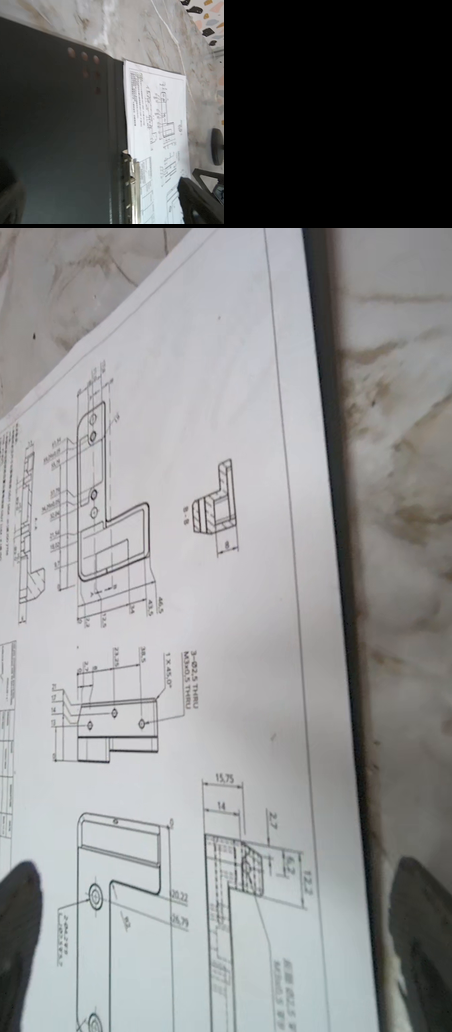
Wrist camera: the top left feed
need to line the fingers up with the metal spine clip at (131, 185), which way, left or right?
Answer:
Right.
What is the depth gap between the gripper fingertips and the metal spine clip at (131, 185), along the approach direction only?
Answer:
Approximately 65 mm.
